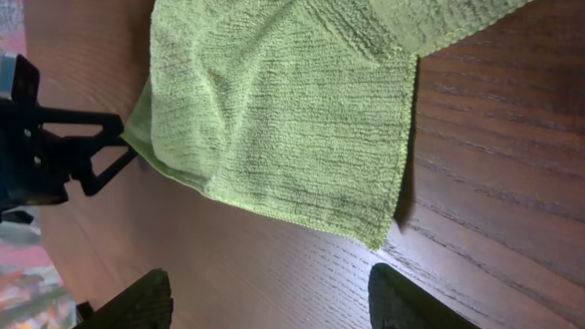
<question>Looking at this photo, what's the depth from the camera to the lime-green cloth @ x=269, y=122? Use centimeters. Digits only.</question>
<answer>22.3</answer>
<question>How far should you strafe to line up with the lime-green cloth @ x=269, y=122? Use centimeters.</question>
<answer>0.3 right</answer>
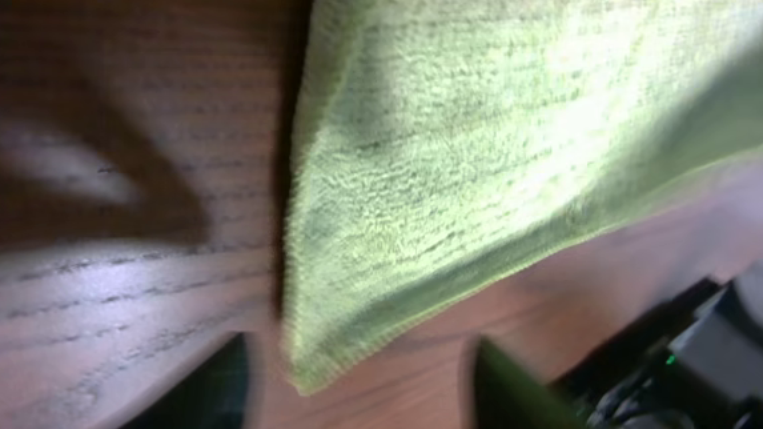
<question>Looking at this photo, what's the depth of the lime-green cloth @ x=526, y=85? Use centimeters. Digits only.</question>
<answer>13.9</answer>
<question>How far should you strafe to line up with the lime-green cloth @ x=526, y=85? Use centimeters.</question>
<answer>5.6 right</answer>
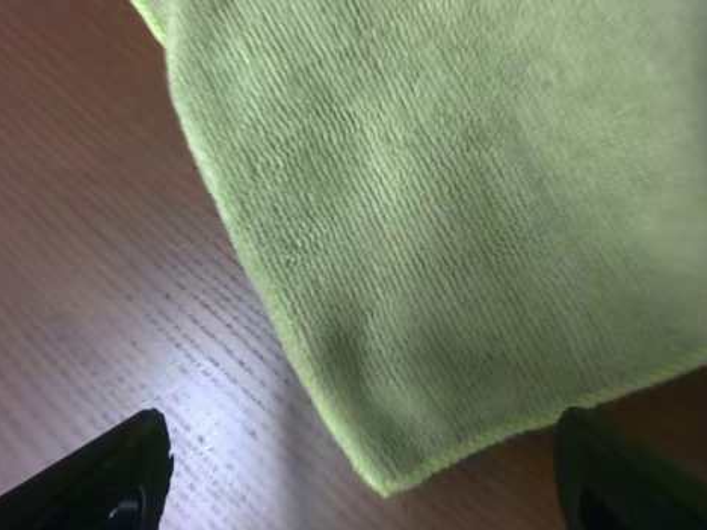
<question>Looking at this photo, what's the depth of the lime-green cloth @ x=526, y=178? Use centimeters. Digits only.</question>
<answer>13.8</answer>
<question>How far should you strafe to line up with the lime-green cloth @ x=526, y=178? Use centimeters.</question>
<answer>4.8 right</answer>
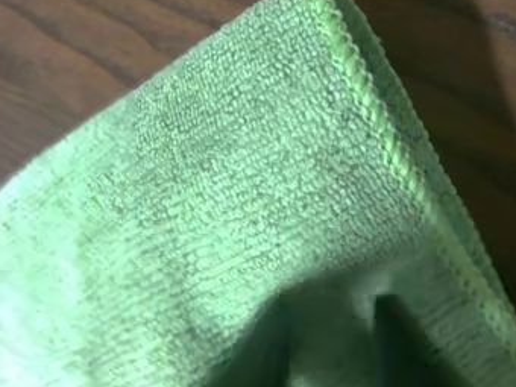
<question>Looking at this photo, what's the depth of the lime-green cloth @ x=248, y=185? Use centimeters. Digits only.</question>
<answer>10.6</answer>
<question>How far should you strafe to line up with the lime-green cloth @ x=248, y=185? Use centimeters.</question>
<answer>1.6 left</answer>
